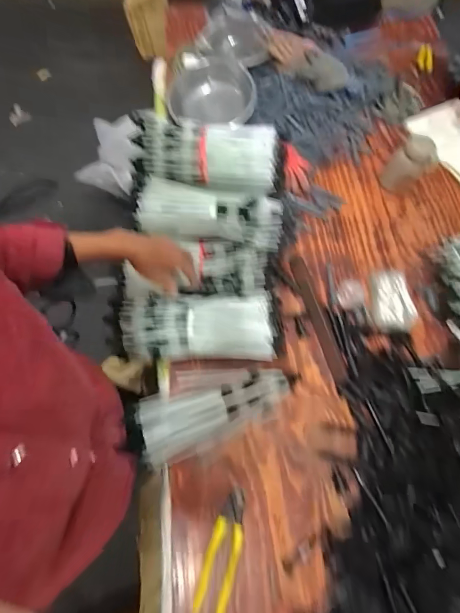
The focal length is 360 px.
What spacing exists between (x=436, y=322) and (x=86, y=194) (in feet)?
5.186

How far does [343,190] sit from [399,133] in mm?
305

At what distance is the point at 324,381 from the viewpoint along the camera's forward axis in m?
0.748

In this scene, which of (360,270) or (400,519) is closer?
(400,519)

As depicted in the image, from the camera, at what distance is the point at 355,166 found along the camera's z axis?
886 millimetres

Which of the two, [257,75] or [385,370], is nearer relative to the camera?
[385,370]

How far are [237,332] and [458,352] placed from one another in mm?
472

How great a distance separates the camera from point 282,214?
2.087ft

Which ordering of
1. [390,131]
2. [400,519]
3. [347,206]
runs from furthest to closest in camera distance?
[390,131] > [347,206] > [400,519]

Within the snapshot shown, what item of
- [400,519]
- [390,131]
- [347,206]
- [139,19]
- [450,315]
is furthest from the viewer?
[139,19]

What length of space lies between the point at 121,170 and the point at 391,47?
1208mm

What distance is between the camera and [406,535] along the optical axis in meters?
0.657

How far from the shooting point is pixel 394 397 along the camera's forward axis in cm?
70.5

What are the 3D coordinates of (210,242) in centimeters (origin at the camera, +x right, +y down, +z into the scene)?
(-3.8, -13.0, 70.0)

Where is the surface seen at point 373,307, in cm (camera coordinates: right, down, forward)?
(30.4, -0.7, 79.1)

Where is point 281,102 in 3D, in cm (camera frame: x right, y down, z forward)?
(14.3, -56.0, 90.8)

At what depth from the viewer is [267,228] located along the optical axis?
0.655 metres

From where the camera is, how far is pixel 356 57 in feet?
3.467

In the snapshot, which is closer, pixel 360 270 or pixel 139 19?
pixel 360 270

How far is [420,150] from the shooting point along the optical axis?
76.9cm

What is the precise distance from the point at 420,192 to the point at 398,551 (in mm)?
746

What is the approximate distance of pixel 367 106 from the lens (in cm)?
96.3

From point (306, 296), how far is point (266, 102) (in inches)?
21.89
